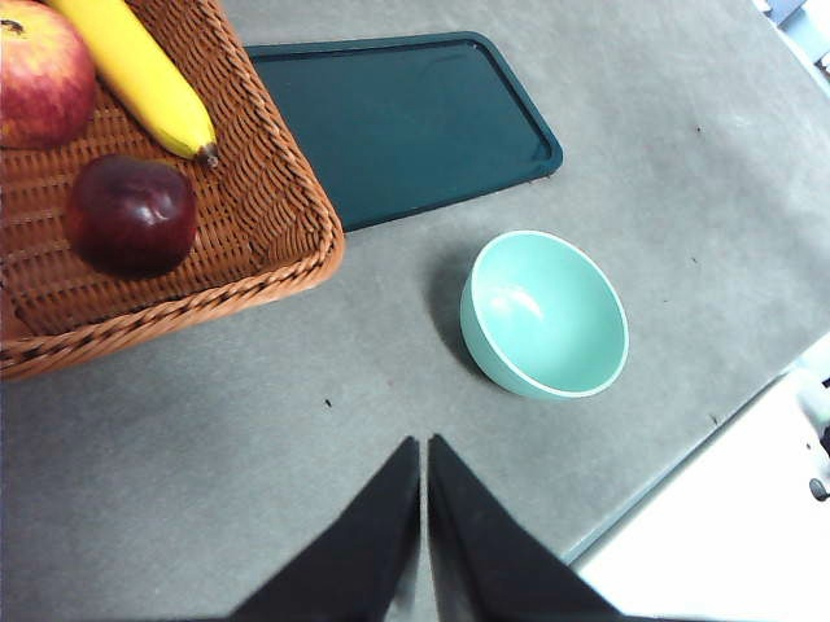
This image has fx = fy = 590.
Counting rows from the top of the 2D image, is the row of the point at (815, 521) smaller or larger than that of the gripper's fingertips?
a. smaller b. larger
b. larger

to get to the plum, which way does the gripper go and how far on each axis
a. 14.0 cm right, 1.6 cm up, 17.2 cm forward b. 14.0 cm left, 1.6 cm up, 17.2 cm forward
b. 14.0 cm left, 1.6 cm up, 17.2 cm forward

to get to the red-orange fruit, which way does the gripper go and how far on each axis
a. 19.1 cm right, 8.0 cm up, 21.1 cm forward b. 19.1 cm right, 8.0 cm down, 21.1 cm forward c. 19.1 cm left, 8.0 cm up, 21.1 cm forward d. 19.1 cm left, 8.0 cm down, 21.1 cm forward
c. 19.1 cm left, 8.0 cm up, 21.1 cm forward

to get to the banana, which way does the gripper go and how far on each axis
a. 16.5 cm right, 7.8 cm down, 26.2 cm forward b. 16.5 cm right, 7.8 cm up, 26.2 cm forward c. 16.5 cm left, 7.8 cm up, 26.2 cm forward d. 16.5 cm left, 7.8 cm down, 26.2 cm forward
c. 16.5 cm left, 7.8 cm up, 26.2 cm forward

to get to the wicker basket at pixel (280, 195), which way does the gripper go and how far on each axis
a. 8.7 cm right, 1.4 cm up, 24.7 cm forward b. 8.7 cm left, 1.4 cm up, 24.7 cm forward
b. 8.7 cm left, 1.4 cm up, 24.7 cm forward

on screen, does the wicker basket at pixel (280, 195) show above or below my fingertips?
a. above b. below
a. above

